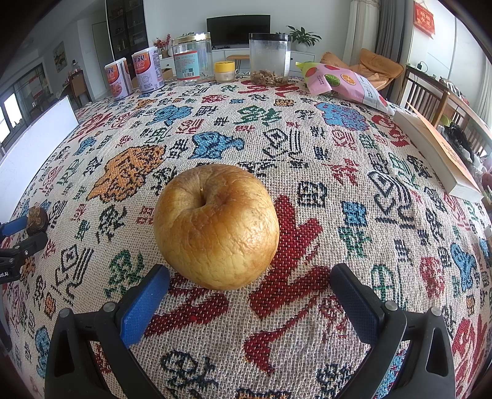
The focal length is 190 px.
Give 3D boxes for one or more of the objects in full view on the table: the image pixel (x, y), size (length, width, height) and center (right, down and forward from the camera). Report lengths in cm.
yellow wrinkled apple: [217, 225]; [5.8, 5.2, 5.2]; [-1.4, 2.0, 9.5] cm

